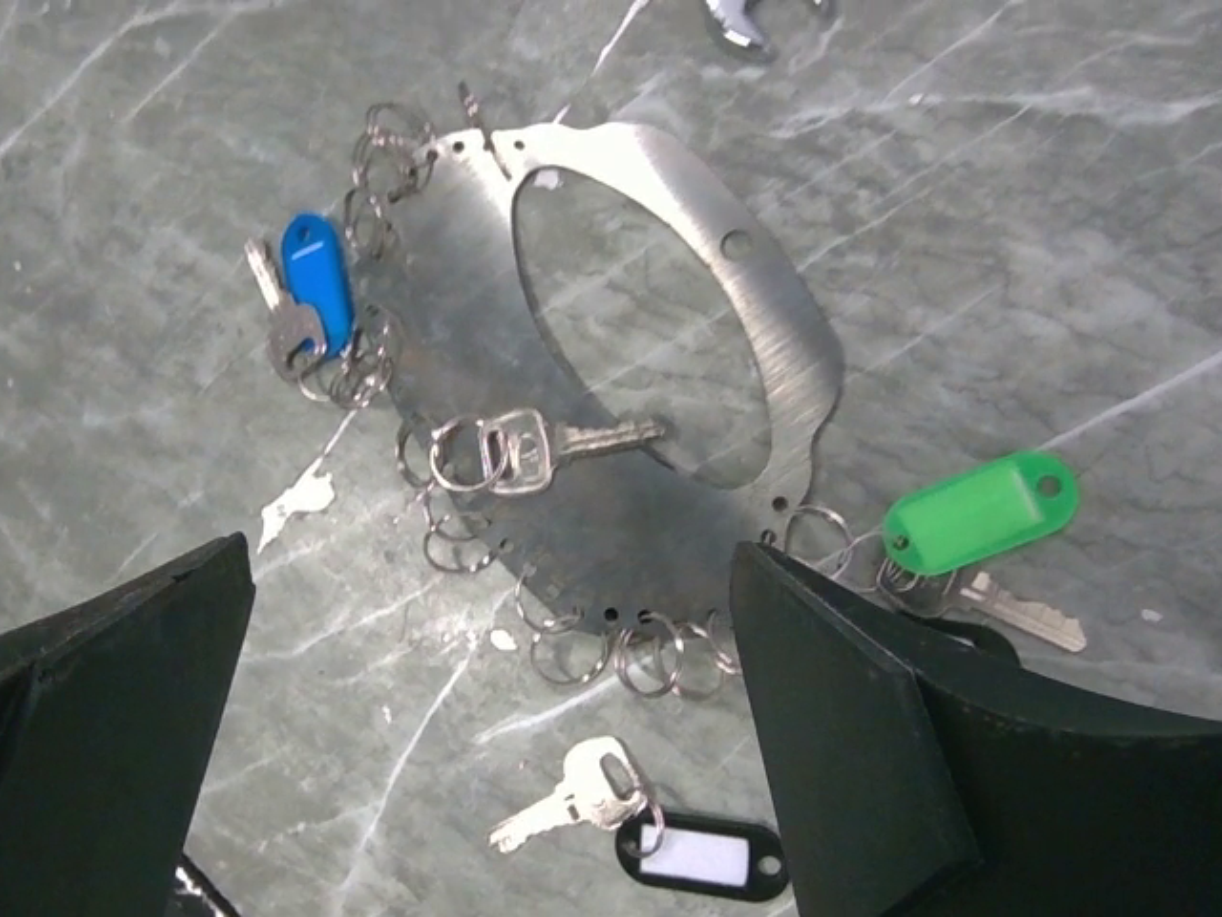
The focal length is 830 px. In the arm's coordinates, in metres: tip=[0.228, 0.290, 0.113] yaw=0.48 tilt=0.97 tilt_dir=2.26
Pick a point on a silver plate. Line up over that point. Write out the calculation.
Silver plate: pixel (617, 543)
Spot straight below the gripper: (605, 540)
Error right in the image: about 0.004 m
Error up in the image: about -0.001 m
Image right, in the arm's axes = (cos(yaw), sin(yaw)) = (cos(0.48), sin(0.48)) = (0.887, 0.462)
Image up, in the arm's axes = (-sin(yaw), cos(yaw)) = (-0.462, 0.887)
Move = error right * image right + error up * image up = 0.004 * (0.887, 0.462) + (-0.001) * (-0.462, 0.887) = (0.004, 0.001) m
Target = tip + move = (0.228, 0.290) + (0.004, 0.001) = (0.232, 0.291) m
Distance to move = sqrt(0.004^2 + 0.001^2) = 0.004 m
Lined up to begin with (within 0.02 m)? 0.004 < 0.02, so yes
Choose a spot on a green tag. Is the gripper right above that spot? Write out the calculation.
Green tag: pixel (1005, 505)
Spot straight below the gripper: (605, 540)
Error right in the image: about 0.106 m
Error up in the image: about 0.009 m
Image right, in the arm's axes = (cos(yaw), sin(yaw)) = (cos(0.48), sin(0.48)) = (0.887, 0.462)
Image up, in the arm's axes = (-sin(yaw), cos(yaw)) = (-0.462, 0.887)
Move = error right * image right + error up * image up = 0.106 * (0.887, 0.462) + 0.009 * (-0.462, 0.887) = (0.090, 0.057) m
Target = tip + move = (0.228, 0.290) + (0.090, 0.057) = (0.318, 0.347) m
Distance to move = sqrt(0.090^2 + 0.057^2) = 0.107 m
Lined up (within 0.02 m)? 0.107 >= 0.02, so no
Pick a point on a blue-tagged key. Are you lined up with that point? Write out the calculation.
Blue-tagged key: pixel (314, 256)
Spot straight below the gripper: (605, 540)
Error right in the image: about -0.096 m
Error up in the image: about 0.091 m
Image right, in the arm's axes = (cos(yaw), sin(yaw)) = (cos(0.48), sin(0.48)) = (0.887, 0.462)
Image up, in the arm's axes = (-sin(yaw), cos(yaw)) = (-0.462, 0.887)
Move = error right * image right + error up * image up = -0.096 * (0.887, 0.462) + 0.091 * (-0.462, 0.887) = (-0.127, 0.036) m
Target = tip + move = (0.228, 0.290) + (-0.127, 0.036) = (0.101, 0.326) m
Distance to move = sqrt((-0.127)^2 + 0.036^2) = 0.132 m
Lined up (within 0.02 m)? 0.132 >= 0.02, so no
